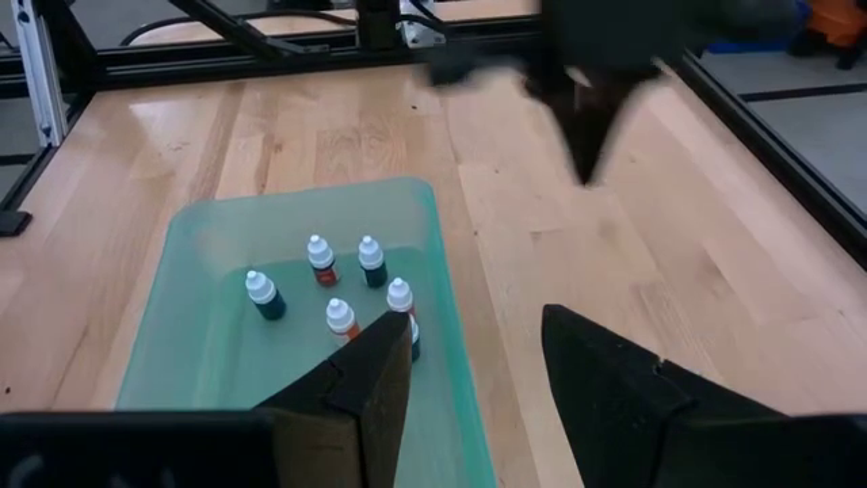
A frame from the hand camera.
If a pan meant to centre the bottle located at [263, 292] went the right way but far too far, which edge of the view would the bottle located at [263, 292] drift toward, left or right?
right
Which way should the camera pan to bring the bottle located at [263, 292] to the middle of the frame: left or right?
left
